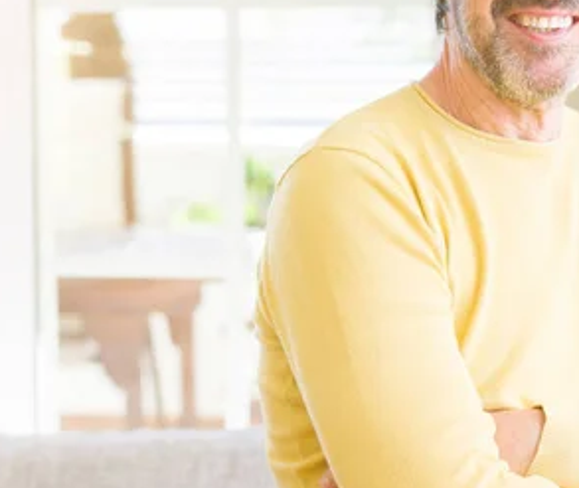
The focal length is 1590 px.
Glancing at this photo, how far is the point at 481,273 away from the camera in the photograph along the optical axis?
5.39ft

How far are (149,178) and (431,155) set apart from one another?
1.73 meters

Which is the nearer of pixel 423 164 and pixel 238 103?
pixel 423 164

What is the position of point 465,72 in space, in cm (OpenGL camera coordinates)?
(19, 19, -173)

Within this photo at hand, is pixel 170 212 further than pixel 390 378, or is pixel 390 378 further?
pixel 170 212

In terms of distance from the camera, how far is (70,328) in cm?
343

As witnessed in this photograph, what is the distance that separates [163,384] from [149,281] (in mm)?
225

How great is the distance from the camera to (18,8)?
3338mm

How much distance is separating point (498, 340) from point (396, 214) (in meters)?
0.18

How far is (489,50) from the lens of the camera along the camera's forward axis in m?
1.69

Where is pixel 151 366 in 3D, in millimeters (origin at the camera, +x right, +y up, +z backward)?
(-294, -261, -3420)

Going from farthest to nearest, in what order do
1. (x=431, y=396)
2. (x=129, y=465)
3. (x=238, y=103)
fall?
(x=238, y=103)
(x=129, y=465)
(x=431, y=396)

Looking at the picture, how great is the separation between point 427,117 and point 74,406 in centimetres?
192

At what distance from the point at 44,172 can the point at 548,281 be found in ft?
6.22

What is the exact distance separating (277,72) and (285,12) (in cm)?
12

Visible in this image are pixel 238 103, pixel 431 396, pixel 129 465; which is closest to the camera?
pixel 431 396

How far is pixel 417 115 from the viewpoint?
1.71 m

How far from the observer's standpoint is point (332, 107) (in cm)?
328

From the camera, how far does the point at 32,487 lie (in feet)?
7.72

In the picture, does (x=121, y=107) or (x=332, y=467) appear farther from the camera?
(x=121, y=107)

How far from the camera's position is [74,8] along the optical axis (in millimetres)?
3343

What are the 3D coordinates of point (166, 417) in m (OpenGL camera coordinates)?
(-0.26, -0.37, -3.43)

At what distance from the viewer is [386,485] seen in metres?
1.50
